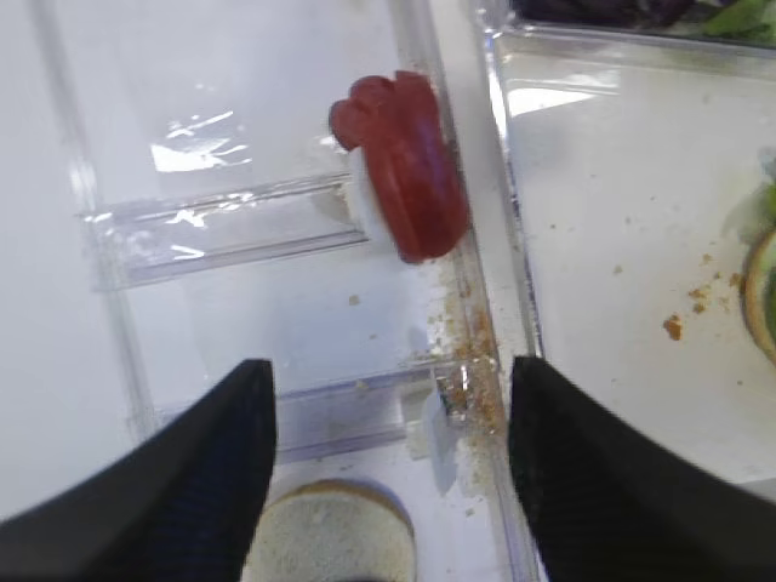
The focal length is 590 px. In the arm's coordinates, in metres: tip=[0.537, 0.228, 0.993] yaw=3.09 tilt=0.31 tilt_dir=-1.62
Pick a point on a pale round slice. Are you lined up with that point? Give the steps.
Pale round slice: at (332, 530)
Where the gripper would land: (388, 298)
Gap right in the picture ≈ -0.026 m
Gap up in the picture ≈ -0.110 m
Picture right, in the arm's axes = (cos(yaw), sin(yaw)) = (cos(3.09), sin(3.09)) = (-0.999, 0.052)
Picture up, in the arm's axes = (-sin(yaw), cos(yaw)) = (-0.052, -0.999)
Move = gap right × picture right + gap up × picture up = -0.026 × (-0.999, 0.052) + (-0.110) × (-0.052, -0.999) = (0.032, 0.109) m
New position = tip + move = (0.537, 0.228) + (0.032, 0.109) = (0.569, 0.337) m
Length of the move = √(0.032² + 0.109²) = 0.114 m
Lined up (within 0.02 m)? 0.114 ≥ 0.02, so no
